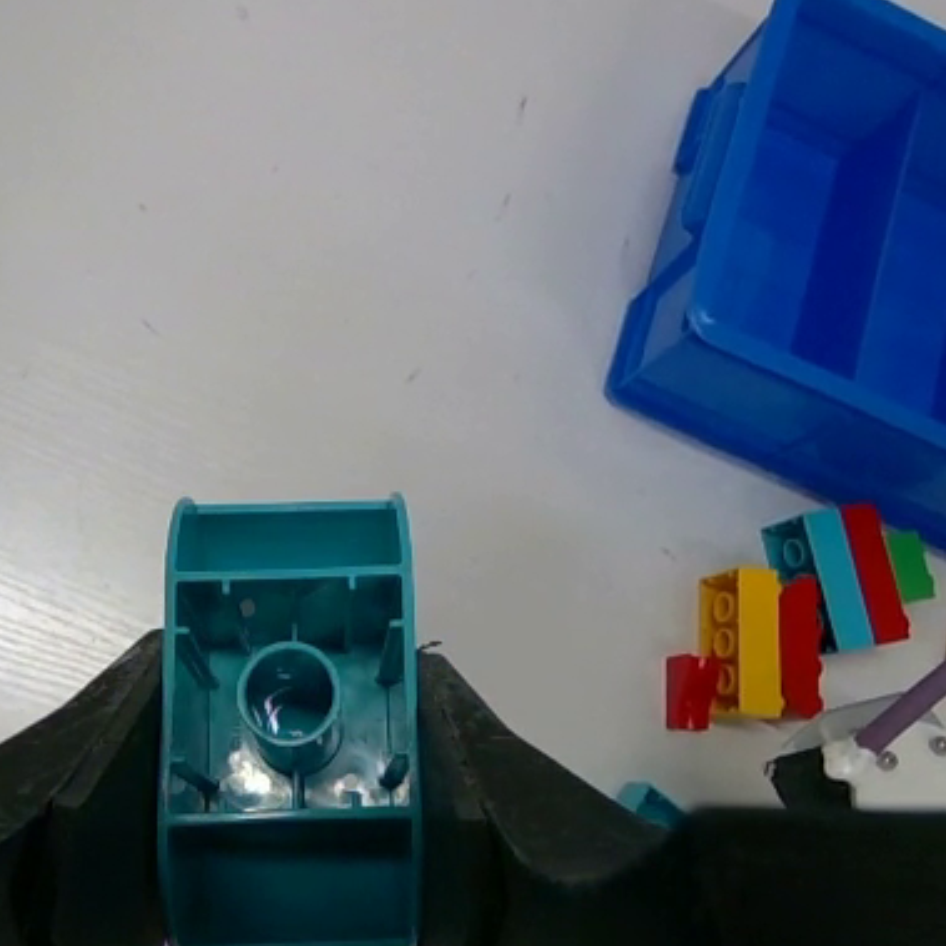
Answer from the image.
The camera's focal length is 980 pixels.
With +z pointing forward from the camera, does the curved teal block at (290, 780) have the greater z coordinate compared with the yellow brick at (740, 600)? -> no
Left or right: which direction should I push the yellow brick at (740, 600) to close its gap with the photo's centre line? -> left
Suppose the curved teal block at (290, 780) stays put and the yellow brick at (740, 600) is blown away from it. Would the yellow brick at (740, 600) drift to the right in the photo? -> yes
After exchanging the positions of the curved teal block at (290, 780) and the yellow brick at (740, 600), would the camera see the yellow brick at (740, 600) as the nearer of the two? -> yes
